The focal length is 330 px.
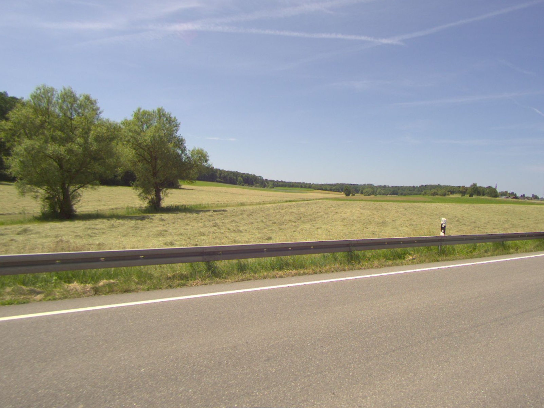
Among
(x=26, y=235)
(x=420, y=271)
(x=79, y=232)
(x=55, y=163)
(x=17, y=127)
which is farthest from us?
(x=55, y=163)

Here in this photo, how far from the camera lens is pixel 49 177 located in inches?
1221

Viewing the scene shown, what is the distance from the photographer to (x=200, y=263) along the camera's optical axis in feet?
22.3

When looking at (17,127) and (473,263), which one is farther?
(17,127)

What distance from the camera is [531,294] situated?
240 inches

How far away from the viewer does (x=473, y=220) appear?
2078 inches

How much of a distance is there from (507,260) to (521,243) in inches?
223

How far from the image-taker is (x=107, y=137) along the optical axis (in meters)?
33.7

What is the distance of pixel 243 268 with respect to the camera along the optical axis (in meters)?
8.78

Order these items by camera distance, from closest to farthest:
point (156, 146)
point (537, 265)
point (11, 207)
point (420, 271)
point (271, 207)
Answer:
point (420, 271), point (537, 265), point (11, 207), point (156, 146), point (271, 207)

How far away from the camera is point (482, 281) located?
23.6 feet

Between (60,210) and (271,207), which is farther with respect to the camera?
(271,207)

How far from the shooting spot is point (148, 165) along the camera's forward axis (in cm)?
4529

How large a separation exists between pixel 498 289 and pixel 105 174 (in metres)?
37.6

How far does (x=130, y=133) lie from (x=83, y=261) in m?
40.6

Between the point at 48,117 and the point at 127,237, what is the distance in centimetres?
1813

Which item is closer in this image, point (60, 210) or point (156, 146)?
point (60, 210)

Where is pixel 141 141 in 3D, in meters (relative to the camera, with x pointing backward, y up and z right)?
(-41.12, 7.37, -16.22)

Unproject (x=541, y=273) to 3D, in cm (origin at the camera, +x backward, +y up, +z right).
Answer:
(-815, -160, 642)

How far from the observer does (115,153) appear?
118 feet

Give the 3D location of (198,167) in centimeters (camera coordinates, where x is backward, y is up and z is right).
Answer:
(-5043, 525, -1123)

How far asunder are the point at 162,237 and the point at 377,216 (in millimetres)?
39908

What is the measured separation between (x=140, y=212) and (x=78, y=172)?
7199mm
